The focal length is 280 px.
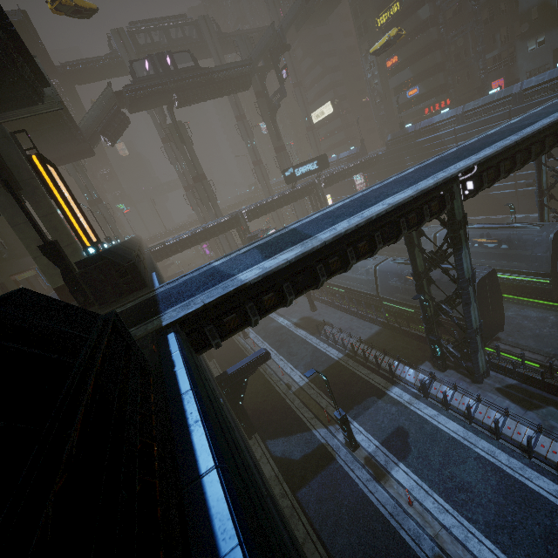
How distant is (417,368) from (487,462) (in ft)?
18.1

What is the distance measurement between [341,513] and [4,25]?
84.1ft

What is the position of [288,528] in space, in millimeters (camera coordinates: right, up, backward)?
(253, -6897, -7703)

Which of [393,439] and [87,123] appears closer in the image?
[393,439]

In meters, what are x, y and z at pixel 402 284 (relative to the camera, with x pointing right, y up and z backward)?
(9.58, -0.44, -21.67)

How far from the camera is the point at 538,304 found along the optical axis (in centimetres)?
2091

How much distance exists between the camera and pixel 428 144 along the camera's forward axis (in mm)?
39188

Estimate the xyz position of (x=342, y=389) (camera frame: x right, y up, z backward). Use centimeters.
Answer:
(431, -752, -1902)

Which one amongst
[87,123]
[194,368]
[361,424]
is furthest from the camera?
[87,123]

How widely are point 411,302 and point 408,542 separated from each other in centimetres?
1455

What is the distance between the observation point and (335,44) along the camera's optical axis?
62.1 meters

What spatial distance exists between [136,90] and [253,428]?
40.2 meters

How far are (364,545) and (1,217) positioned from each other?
37.3 m

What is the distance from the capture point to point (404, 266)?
2945 centimetres

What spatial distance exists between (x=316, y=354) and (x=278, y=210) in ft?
148

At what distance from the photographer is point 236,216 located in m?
37.9

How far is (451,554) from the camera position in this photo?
10.1 m

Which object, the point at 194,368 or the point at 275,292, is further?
the point at 275,292

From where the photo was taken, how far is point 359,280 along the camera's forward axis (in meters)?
29.4

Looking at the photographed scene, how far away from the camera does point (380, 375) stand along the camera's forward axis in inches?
744

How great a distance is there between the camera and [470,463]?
40.8 ft

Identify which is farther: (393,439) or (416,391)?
(416,391)

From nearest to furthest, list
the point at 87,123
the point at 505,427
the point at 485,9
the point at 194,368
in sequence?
the point at 194,368
the point at 505,427
the point at 87,123
the point at 485,9
